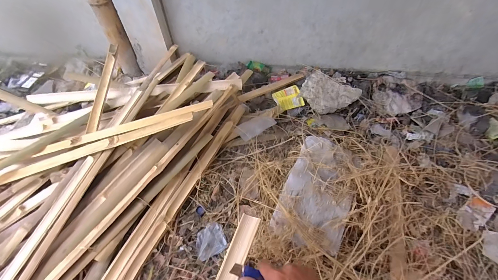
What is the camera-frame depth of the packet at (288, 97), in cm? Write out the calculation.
Edges: (273, 100), (299, 89)
True span across the line of sight ≈ 12.6 cm
Apparent span = sqrt((299 - 273)^2 + (100 - 89)^2) = 28 px
Focal length ≈ 240 px
Distance = focal length * true span / apparent span = 240 * 12.6 / 28 = 108.0 cm
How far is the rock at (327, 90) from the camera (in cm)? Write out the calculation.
Edges: (306, 77), (357, 100)
True span across the line of sight ≈ 24.0 cm
Apparent span = sqrt((357 - 306)^2 + (100 - 77)^2) = 56 px
Distance = focal length * true span / apparent span = 240 * 24.0 / 56 = 102.9 cm
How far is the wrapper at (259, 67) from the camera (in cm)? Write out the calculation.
Edges: (246, 64), (270, 70)
True span across the line of sight ≈ 11.9 cm
Apparent span = sqrt((270 - 246)^2 + (70 - 64)^2) = 25 px
Distance = focal length * true span / apparent span = 240 * 11.9 / 25 = 114.2 cm
